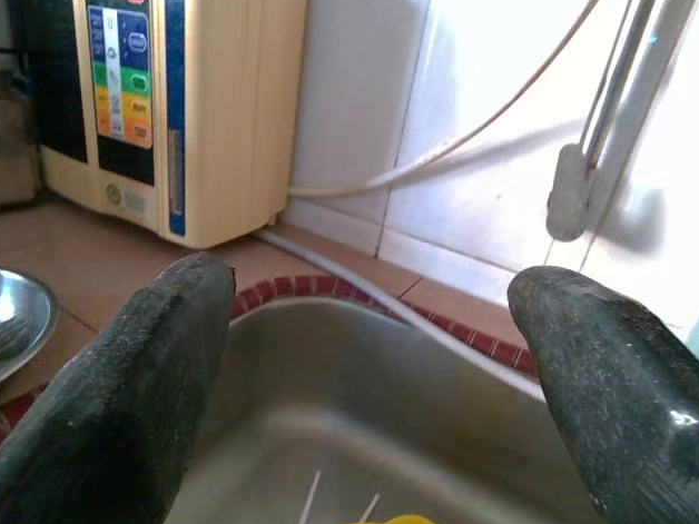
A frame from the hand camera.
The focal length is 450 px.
| depth order pixel (614, 52) vs pixel (13, 369) - farther | Pixel (614, 52). |
| pixel (138, 45) distance to camera | 33.8 centimeters. |
| pixel (425, 464) depth (from camera) | 40.3 centimeters. |
